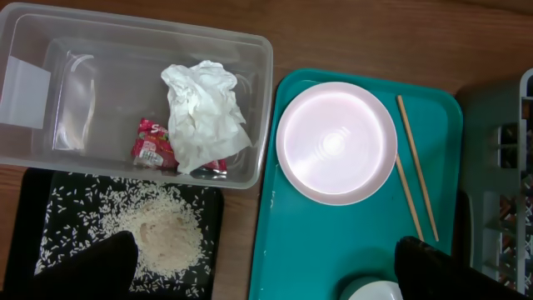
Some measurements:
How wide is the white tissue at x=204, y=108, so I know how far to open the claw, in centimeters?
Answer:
I'd say 9.8 centimeters.
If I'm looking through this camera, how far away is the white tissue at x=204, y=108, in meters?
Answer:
0.374 meters or so.
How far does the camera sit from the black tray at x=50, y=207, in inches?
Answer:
The depth is 15.4 inches.
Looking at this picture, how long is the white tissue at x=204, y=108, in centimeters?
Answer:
Roughly 13.8 centimeters at its longest.
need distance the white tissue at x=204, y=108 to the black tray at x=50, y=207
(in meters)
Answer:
Estimated: 0.271 meters.
